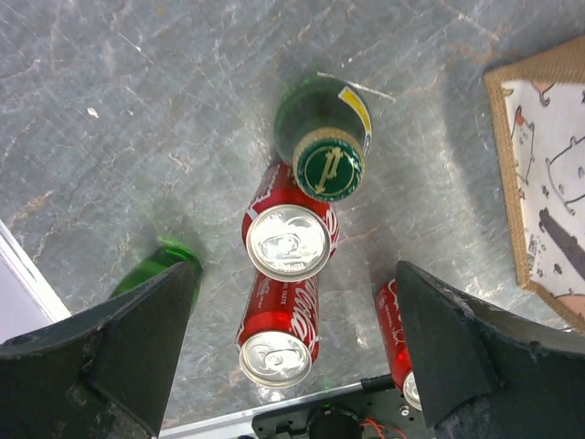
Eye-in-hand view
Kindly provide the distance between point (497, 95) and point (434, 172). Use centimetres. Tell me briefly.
Looks like 7.8 cm.
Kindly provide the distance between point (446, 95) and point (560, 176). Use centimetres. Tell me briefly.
Looks like 10.8 cm.
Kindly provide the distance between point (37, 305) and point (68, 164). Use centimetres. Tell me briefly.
Looks like 21.6 cm.
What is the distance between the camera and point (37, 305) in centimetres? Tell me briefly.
That's 43.4 cm.
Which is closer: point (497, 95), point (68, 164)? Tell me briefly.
That's point (497, 95).
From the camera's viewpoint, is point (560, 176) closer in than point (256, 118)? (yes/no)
yes
